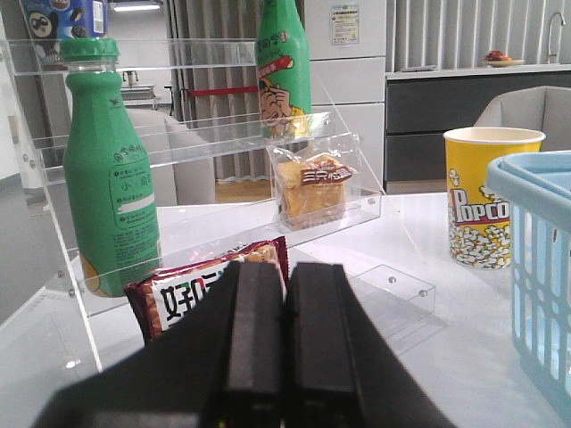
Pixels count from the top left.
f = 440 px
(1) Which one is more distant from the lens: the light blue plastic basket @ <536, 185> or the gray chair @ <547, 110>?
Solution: The gray chair
